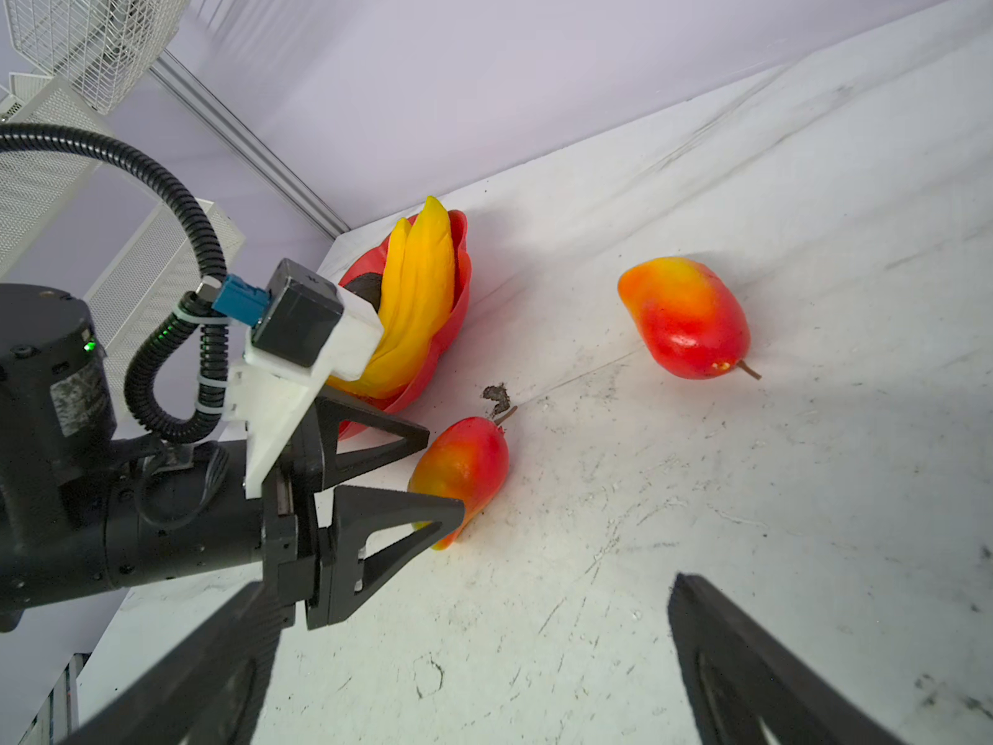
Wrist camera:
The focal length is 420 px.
How far forward must the end effector still travel before its fingertips come level with the red bowl at [371, 262]? Give it in cm. Round it. -> 43
For the red bowl at [371, 262], what's the left/right correction for the gripper? Give it in cm. Round it. Positive means right. -> -11
